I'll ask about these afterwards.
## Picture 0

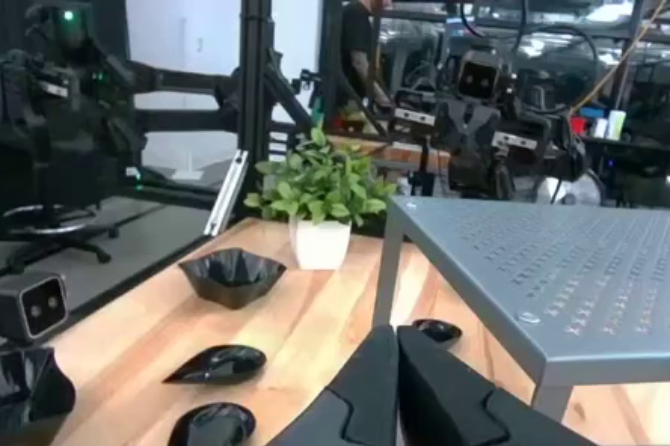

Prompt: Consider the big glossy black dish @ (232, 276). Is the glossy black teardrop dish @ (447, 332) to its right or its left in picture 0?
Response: right

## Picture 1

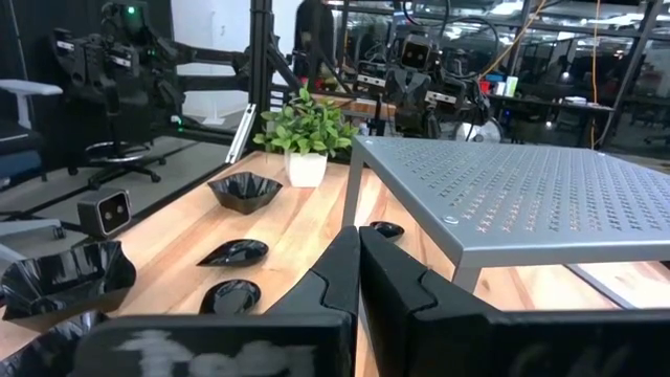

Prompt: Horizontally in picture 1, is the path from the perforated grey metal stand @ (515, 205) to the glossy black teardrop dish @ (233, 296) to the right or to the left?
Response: left

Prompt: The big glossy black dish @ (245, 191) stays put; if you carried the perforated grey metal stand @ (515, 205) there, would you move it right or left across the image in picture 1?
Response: left

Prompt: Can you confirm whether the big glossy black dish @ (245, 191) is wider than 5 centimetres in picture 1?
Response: yes

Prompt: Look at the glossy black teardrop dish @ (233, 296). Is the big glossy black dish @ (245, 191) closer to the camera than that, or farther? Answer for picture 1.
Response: farther

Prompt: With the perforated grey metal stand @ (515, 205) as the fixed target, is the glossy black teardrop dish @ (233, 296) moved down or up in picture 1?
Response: up

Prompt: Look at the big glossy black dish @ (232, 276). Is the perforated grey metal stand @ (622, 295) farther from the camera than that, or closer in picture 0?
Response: closer

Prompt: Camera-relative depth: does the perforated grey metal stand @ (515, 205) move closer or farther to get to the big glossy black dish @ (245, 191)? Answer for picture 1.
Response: farther

